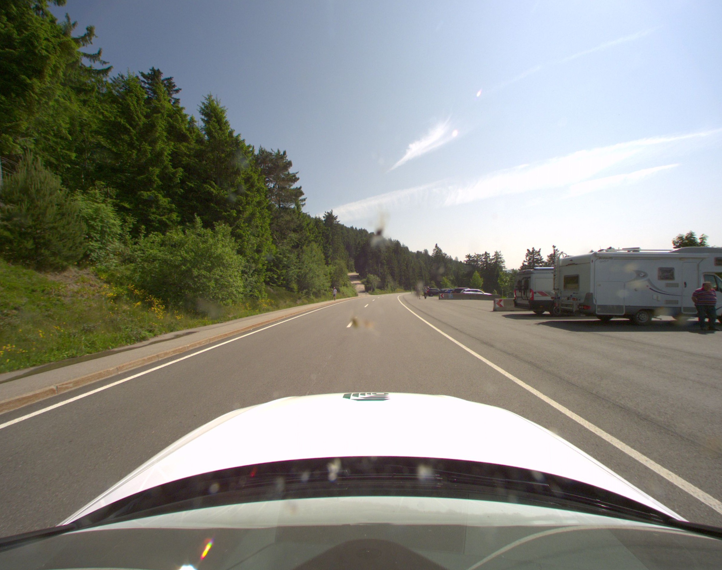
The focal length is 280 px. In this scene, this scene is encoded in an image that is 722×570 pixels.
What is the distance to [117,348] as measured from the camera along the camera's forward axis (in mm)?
7761

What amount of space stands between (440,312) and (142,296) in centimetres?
1553

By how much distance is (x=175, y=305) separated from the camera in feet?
41.4

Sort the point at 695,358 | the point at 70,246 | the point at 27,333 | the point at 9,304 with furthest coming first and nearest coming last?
the point at 70,246
the point at 9,304
the point at 27,333
the point at 695,358

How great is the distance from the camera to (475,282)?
164 ft

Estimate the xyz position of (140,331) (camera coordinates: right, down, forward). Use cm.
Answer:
(-703, 146, 889)

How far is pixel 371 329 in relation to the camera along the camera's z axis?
34.2 feet

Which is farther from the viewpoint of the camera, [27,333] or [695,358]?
[27,333]

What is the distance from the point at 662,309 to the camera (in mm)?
10735

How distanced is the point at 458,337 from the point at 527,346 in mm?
1835

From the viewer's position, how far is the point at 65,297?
9106mm

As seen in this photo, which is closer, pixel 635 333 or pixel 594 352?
pixel 594 352

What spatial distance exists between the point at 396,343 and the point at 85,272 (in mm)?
12845

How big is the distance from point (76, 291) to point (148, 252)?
7524 mm

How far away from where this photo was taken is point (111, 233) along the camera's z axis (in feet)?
41.0

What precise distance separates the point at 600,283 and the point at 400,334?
8397 millimetres

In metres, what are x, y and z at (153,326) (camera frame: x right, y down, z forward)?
(-7.48, 1.47, 10.04)

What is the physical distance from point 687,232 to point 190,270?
27.0 meters

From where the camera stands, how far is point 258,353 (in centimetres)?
681

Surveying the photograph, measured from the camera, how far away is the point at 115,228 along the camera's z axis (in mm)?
12650

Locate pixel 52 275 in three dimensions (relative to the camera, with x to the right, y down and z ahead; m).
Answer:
(-10.94, -0.32, 9.91)

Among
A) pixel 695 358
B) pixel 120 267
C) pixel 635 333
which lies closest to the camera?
pixel 695 358
